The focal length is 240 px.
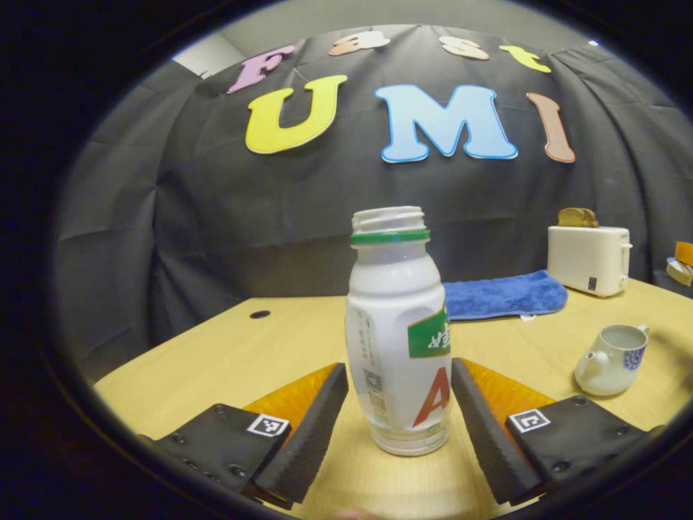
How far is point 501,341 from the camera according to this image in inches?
10.15

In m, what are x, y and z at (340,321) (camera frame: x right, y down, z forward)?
(-0.016, 0.142, 0.464)

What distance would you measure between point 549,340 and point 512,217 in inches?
15.30

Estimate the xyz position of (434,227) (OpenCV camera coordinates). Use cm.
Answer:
(21.2, -9.2, 52.6)

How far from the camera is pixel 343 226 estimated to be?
22.76 inches

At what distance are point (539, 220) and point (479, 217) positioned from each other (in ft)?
0.616

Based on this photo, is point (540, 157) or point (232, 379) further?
point (540, 157)

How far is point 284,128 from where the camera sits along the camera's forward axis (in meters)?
0.566

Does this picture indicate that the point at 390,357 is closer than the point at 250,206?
Yes

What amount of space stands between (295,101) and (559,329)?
0.918 m

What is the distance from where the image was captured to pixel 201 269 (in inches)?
28.62

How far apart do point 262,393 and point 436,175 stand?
60.5 cm

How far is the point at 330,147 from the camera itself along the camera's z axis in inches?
21.90

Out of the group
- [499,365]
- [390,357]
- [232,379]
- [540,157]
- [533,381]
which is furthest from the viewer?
[540,157]

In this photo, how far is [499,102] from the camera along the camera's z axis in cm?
41.9

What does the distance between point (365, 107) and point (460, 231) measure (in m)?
0.472

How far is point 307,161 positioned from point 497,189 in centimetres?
50.8

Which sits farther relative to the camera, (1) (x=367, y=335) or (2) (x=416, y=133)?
(2) (x=416, y=133)

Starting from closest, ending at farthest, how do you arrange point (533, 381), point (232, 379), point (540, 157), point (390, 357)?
1. point (390, 357)
2. point (533, 381)
3. point (232, 379)
4. point (540, 157)

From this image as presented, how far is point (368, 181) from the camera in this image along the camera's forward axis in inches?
21.55

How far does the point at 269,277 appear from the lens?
66.0 cm

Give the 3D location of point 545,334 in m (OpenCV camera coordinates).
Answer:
(0.295, 0.131, 0.237)

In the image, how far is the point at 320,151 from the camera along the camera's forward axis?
0.564m
